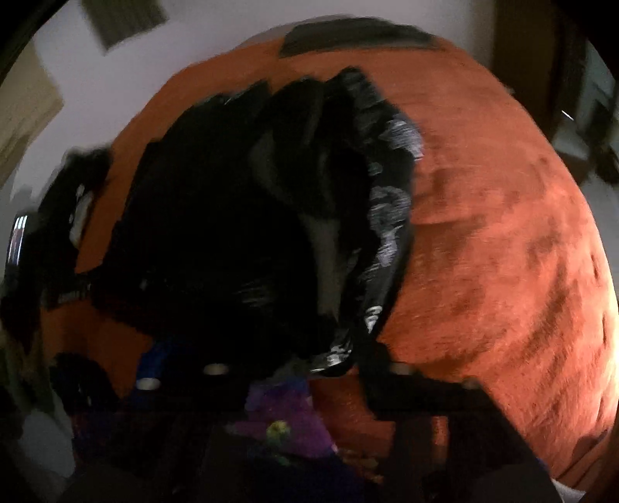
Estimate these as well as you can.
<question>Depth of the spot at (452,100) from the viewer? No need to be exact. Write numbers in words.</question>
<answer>two hundred sixty-six millimetres</answer>
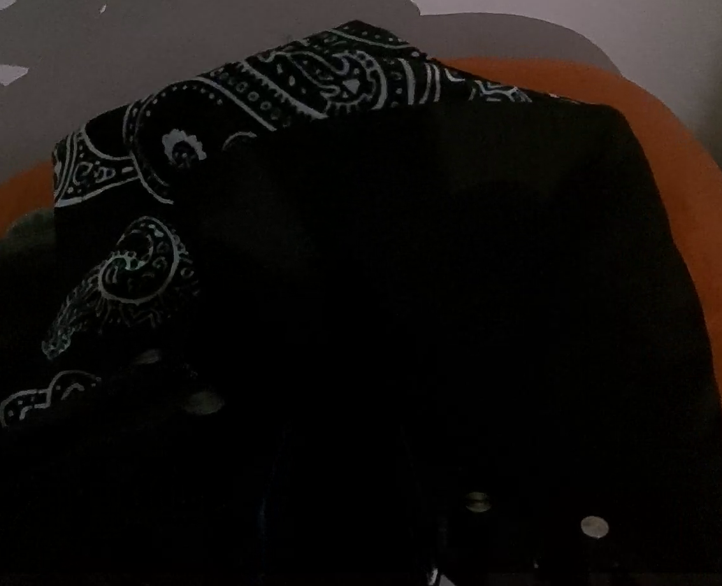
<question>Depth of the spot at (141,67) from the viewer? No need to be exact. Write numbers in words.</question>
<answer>three hundred fifty-seven millimetres</answer>
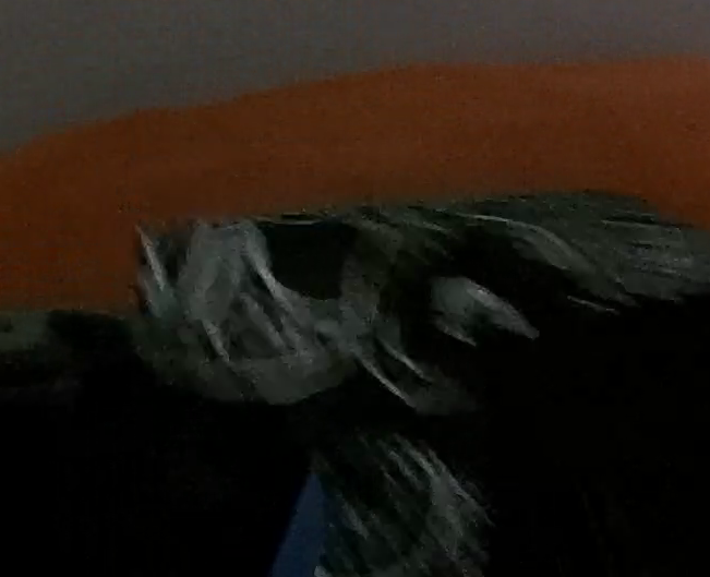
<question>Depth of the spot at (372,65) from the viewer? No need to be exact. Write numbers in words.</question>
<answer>five hundred nineteen millimetres</answer>
